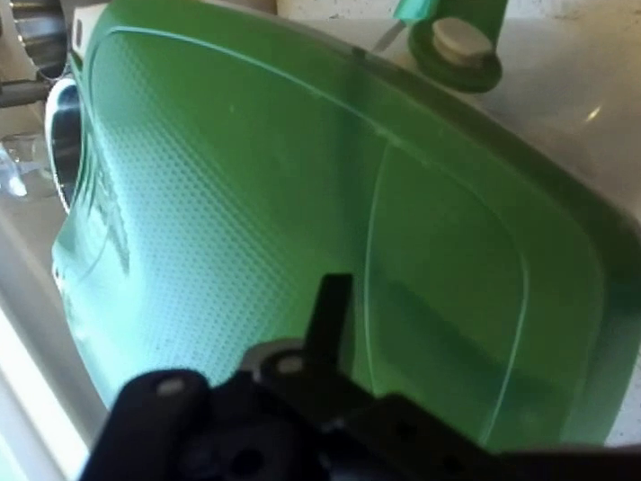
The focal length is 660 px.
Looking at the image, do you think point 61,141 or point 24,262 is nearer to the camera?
point 61,141

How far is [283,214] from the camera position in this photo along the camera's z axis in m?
0.188

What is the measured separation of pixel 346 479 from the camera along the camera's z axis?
95mm

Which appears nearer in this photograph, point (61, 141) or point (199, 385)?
point (199, 385)

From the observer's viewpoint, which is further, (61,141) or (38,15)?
(61,141)

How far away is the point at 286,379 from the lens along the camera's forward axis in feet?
0.370

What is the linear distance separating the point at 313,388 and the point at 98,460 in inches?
1.29

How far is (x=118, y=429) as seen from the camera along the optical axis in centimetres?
10.3

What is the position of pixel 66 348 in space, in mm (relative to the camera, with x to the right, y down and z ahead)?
(-253, 108, 706)

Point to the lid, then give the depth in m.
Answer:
(285, 209), 0.187 m

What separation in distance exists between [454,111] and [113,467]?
10.7 centimetres

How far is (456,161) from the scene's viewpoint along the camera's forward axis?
0.507 feet

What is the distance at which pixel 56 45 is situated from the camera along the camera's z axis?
1.519 feet

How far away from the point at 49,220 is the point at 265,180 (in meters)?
0.704

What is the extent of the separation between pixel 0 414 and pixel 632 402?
64.4 cm

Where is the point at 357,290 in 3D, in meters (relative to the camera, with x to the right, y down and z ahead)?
(0.010, 0.014, 0.179)

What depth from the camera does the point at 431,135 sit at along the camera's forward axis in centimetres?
15.7

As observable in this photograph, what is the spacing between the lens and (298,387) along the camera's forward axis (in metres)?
0.110
